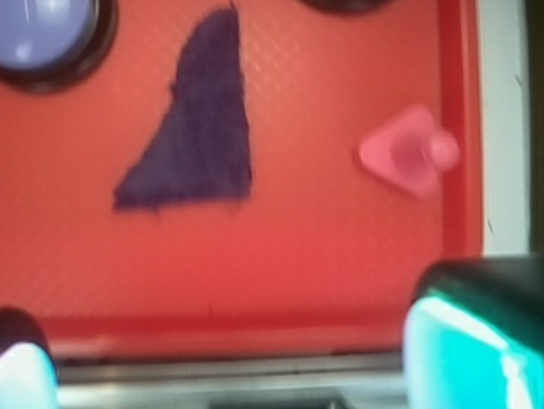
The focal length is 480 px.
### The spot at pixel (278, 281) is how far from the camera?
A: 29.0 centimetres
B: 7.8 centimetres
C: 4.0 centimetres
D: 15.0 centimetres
A

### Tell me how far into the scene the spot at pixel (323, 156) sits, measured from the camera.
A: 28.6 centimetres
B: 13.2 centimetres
A

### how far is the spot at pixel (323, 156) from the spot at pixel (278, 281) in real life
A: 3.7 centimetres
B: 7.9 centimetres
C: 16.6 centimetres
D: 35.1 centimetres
B

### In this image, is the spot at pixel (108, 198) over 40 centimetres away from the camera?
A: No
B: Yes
A

